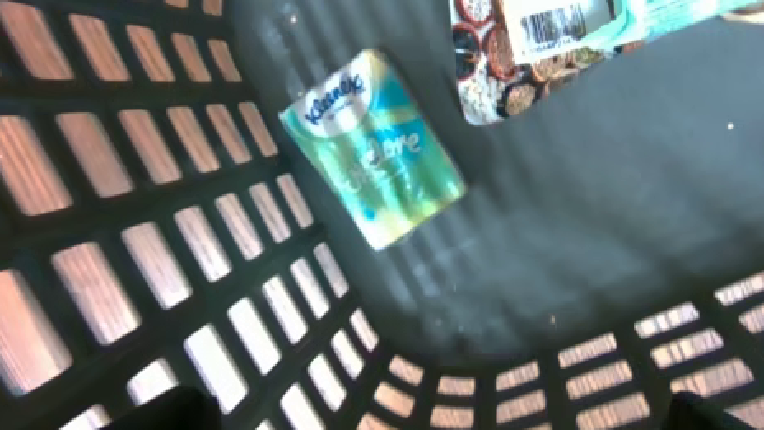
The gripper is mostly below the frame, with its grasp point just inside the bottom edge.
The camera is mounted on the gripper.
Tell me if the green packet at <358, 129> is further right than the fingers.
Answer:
No.
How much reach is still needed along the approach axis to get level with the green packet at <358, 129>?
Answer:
Looks like 15.1 centimetres.
